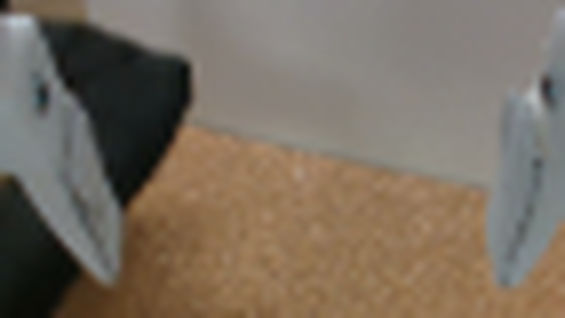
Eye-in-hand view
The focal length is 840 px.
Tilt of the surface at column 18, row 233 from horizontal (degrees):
16
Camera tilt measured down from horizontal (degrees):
40
